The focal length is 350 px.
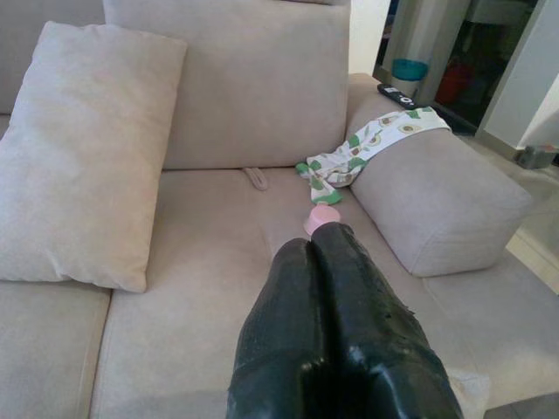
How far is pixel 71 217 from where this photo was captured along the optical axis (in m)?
0.57

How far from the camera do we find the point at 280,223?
2.604 feet

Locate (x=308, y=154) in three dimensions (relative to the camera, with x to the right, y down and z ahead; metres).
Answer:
(0.087, -0.169, 0.972)

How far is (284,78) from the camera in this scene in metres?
0.90

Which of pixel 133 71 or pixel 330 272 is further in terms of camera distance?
pixel 133 71

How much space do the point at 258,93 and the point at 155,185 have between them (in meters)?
0.38

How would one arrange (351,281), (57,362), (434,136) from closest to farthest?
(351,281)
(57,362)
(434,136)

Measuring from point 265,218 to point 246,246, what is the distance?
101mm

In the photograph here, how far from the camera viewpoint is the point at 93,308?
23.28 inches

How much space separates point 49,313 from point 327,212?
53.3cm

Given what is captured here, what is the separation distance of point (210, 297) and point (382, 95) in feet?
2.47

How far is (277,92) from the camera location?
0.90m

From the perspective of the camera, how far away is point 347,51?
3.059ft

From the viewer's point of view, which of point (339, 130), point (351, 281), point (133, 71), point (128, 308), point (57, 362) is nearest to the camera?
point (351, 281)

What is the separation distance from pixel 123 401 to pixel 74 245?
24.5 centimetres

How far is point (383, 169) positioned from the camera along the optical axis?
2.723ft

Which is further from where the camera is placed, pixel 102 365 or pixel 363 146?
pixel 363 146

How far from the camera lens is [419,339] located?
6.5cm

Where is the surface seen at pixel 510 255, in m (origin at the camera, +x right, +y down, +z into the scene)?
(0.549, 0.092, 0.825)

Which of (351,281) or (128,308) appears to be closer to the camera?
(351,281)

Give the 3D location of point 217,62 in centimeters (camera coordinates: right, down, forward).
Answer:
(-14.3, -37.2, 85.2)

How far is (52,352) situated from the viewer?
1.714 feet

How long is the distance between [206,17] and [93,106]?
36.6cm
